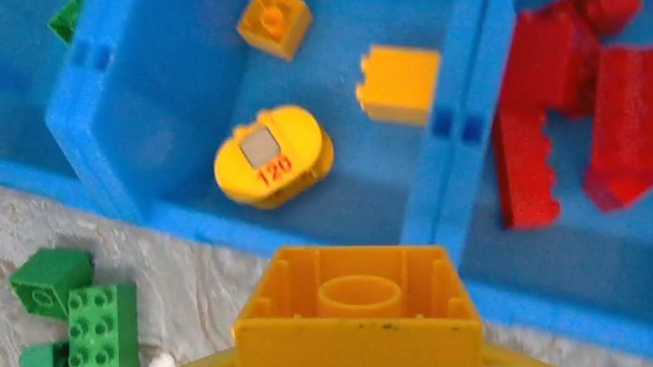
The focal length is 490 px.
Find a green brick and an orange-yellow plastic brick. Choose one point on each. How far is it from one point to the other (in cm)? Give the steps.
Green brick: at (53, 272), depth ≈ 28.2 cm
Orange-yellow plastic brick: at (274, 21), depth ≈ 29.2 cm
Difference in the image plane ≈ 19.7 cm
Depth difference = 29.2 − 28.2 = 1.0 cm
Distance = √(difference in the image plane² + depth difference²) = √(19.7² + 1.0²) = 19.7 cm
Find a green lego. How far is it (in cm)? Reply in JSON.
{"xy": [43, 362], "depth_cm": 26.6}
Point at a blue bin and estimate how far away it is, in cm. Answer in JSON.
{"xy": [648, 279], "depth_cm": 24.9}
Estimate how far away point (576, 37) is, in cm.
23.3
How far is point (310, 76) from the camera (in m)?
0.300
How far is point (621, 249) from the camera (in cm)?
25.3
